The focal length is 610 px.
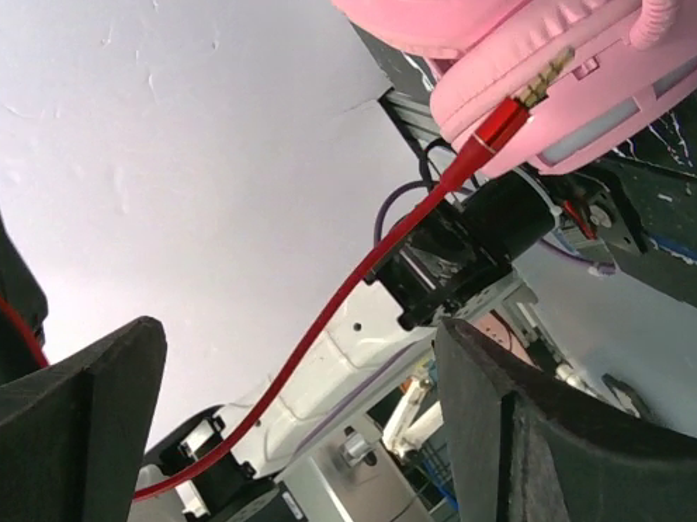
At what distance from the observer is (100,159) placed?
679mm

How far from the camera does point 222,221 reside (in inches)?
29.34

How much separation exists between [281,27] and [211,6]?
3.18 inches

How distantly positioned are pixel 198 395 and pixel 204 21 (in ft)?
1.551

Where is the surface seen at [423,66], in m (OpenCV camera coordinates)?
(0.066, -0.172, 0.540)

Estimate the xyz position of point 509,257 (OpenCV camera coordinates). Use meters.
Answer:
(0.122, -0.003, 0.469)

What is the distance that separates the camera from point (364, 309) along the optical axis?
46.3 centimetres

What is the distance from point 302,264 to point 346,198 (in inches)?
4.05

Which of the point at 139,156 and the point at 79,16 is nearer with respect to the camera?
the point at 79,16

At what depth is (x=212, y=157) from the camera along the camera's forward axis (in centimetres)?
71.6

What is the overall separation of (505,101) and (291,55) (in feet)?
1.875

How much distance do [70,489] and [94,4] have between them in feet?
2.147

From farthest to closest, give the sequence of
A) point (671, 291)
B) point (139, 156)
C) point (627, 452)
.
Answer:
1. point (139, 156)
2. point (671, 291)
3. point (627, 452)

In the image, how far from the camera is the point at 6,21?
1.986ft

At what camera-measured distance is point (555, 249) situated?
56.5cm

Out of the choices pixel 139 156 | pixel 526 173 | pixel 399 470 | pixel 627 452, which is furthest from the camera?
pixel 399 470

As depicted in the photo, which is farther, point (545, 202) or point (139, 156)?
point (139, 156)

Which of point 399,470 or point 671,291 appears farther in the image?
point 399,470

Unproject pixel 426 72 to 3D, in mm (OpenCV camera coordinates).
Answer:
(70, -170, 549)

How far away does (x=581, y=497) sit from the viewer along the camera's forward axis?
6.5cm

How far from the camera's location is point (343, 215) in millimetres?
790

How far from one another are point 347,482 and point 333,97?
64.9 centimetres

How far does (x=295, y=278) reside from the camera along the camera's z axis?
801mm
